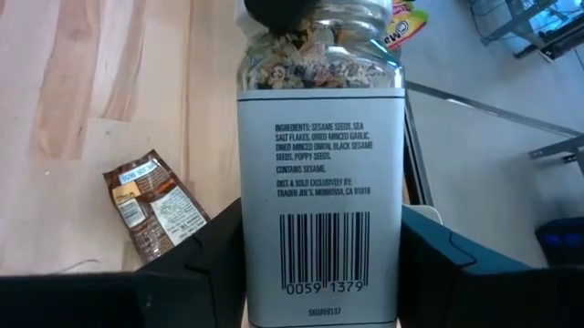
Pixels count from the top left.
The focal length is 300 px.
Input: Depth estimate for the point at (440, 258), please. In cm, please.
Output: 6.4 centimeters
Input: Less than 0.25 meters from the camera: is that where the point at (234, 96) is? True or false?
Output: false
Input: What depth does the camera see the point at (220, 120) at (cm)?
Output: 37.6 centimeters
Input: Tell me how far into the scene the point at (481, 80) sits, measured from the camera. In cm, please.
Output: 250.0 centimeters
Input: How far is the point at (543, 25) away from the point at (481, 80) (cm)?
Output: 98.7 centimeters
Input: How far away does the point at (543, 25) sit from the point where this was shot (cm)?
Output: 275.8 centimeters
